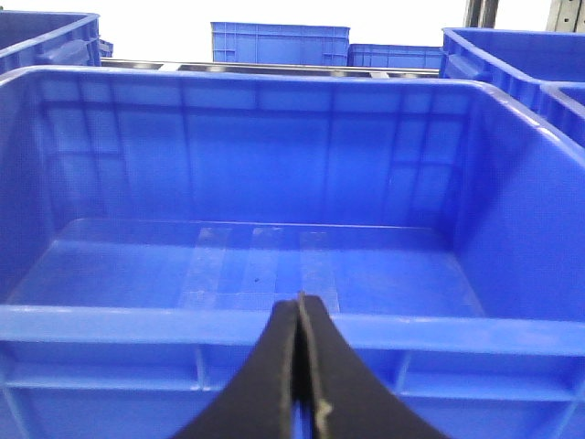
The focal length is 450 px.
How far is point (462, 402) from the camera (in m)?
0.190
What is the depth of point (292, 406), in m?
0.076
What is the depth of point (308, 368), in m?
0.087
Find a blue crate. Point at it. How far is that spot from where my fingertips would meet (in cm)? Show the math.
Where the fingertips would meet: at (298, 331), depth: about 11.7 cm
Blue crate: at (252, 43), depth: about 113.1 cm
Ahead = object depth - fingertip depth = 113.1 - 11.7 = 101.4 cm
Right of the fingertips: about -11.0 cm
Down from the fingertips: about -45.1 cm
Distance = sqrt(ahead^2 + right^2 + down^2) = sqrt(101.4^2 + (-11.0)^2 + (-45.1)^2) = 111.5 cm
